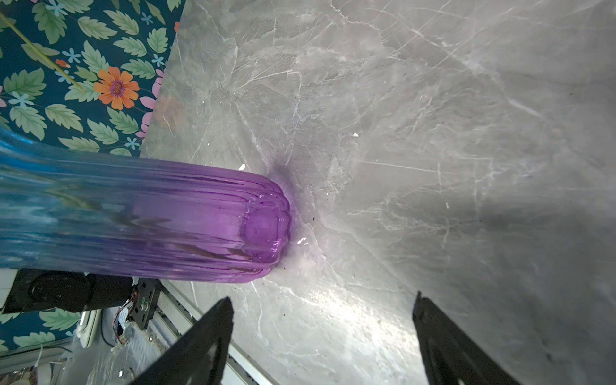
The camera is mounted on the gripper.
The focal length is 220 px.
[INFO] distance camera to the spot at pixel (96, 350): 0.455 meters.
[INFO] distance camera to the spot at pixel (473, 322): 0.133 meters.
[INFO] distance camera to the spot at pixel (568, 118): 0.128 meters.
